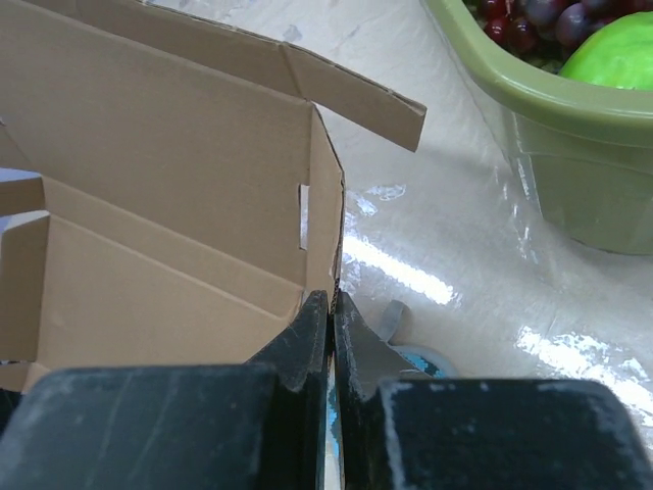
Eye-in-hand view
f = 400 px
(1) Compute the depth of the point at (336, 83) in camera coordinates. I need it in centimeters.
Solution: Approximately 14.5 centimeters.
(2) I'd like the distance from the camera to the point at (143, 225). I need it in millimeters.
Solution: Approximately 252 millimeters.
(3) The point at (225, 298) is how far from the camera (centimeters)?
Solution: Approximately 24.9 centimeters.
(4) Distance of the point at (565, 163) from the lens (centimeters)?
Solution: Approximately 14.7 centimeters.
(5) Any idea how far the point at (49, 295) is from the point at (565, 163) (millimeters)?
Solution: Approximately 337 millimeters.
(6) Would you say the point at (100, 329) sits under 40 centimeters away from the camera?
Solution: Yes.
